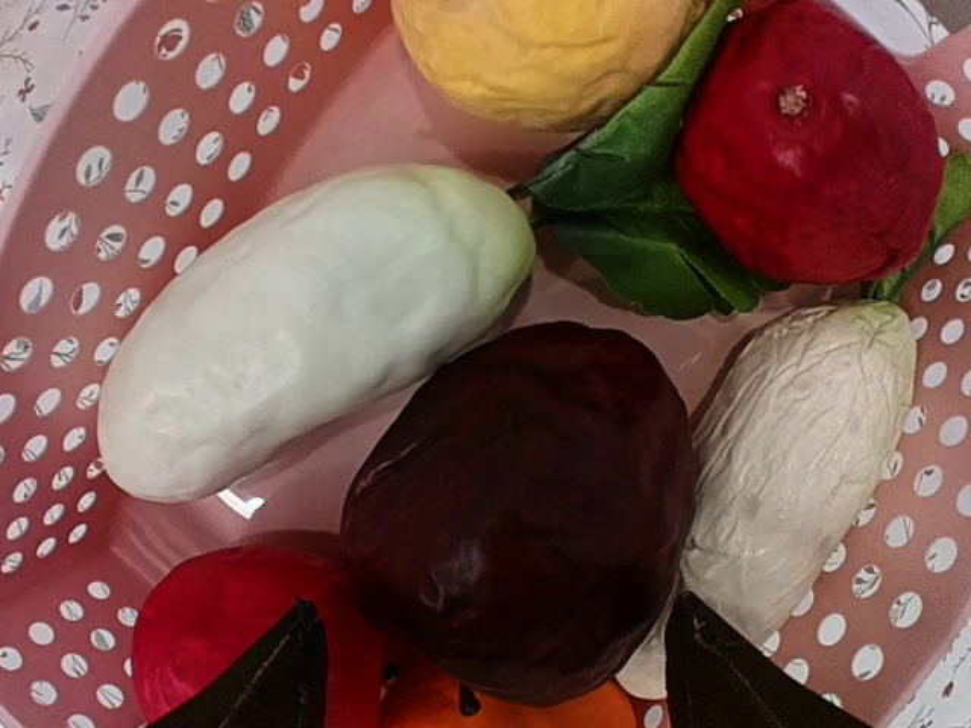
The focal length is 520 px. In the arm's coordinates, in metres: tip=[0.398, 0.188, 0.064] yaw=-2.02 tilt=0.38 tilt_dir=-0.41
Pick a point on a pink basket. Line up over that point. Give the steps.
Pink basket: at (210, 106)
Spot straight below the gripper: (494, 625)
Gap right in the image ≈ -0.063 m
Gap up in the image ≈ 0.113 m
Image right, in the arm's axes = (cos(yaw), sin(yaw)) = (cos(-2.02), sin(-2.02)) = (-0.434, -0.901)
Image up, in the arm's axes = (-sin(yaw), cos(yaw)) = (0.901, -0.434)
Move = gap right · image right + gap up · image up = -0.063 · (-0.434, -0.901) + 0.113 · (0.901, -0.434) = (0.129, 0.008) m
Goal = tip + move = (0.398, 0.188) + (0.129, 0.008) = (0.527, 0.196) m
Distance to move = √(0.129² + 0.008²) = 0.129 m
Lined up before moving (within 0.02 m)? 0.129 ≥ 0.02, so no
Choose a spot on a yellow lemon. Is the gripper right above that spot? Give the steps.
Yellow lemon: at (534, 64)
Spot straight below the gripper: (494, 625)
Gap right in the image ≈ 0.010 m
Gap up in the image ≈ 0.110 m
Image right, in the arm's axes = (cos(yaw), sin(yaw)) = (cos(-2.02), sin(-2.02)) = (-0.434, -0.901)
Image up, in the arm's axes = (-sin(yaw), cos(yaw)) = (0.901, -0.434)
Move = gap right · image right + gap up · image up = 0.010 · (-0.434, -0.901) + 0.110 · (0.901, -0.434) = (0.095, -0.057) m
Goal = tip + move = (0.398, 0.188) + (0.095, -0.057) = (0.493, 0.131) m
Distance to move = √(0.095² + (-0.057)²) = 0.111 m
Lined up (within 0.02 m)? 0.111 ≥ 0.02, so no
